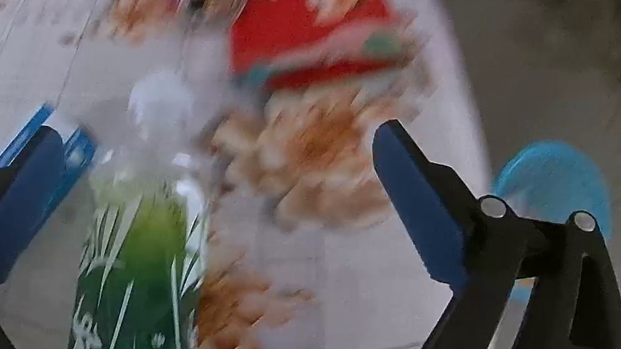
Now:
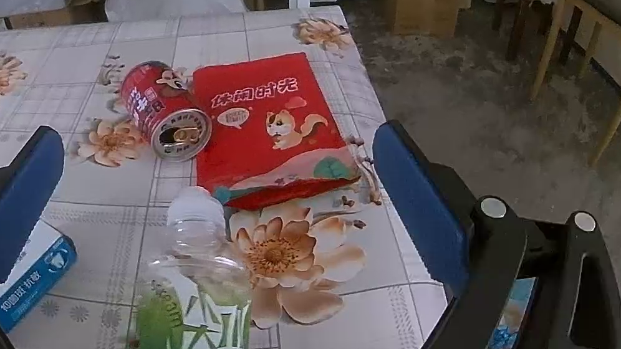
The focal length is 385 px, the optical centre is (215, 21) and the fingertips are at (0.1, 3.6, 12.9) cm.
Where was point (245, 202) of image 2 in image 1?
[283, 81]
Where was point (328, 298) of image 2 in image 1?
[376, 201]
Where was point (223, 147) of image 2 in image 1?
[259, 17]
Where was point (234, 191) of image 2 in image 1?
[272, 68]
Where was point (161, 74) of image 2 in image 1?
out of view
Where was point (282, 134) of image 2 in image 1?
[324, 4]
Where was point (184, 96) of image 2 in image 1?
out of view
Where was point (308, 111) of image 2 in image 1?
out of view
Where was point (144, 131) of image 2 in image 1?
[170, 0]
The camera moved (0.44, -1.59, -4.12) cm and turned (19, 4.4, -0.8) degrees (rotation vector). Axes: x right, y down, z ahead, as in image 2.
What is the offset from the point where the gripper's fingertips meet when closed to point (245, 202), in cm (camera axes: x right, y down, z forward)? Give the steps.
In image 1: (283, 81)
Lens distortion: too large to triangulate
Depth ~ 27.3 cm
Right of the camera ~ 2.3 cm
Down from the camera ~ 13.9 cm
From the fingertips = (right, down, depth) - fingertips = (2.3, 13.9, 27.3) - (0.1, 3.6, 12.9) = (2.2, 10.3, 14.4) cm
Between the fingers? no
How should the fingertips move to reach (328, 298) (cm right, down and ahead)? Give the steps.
In image 1: (376, 201)
Lens distortion: too large to triangulate
Depth ~ 20.0 cm
Right of the camera ~ 7.6 cm
Down from the camera ~ 18.6 cm
From the fingertips = (right, down, depth) - fingertips = (7.6, 18.6, 20.0) - (0.1, 3.6, 12.9) = (7.5, 15.0, 7.1) cm
Between the fingers? no
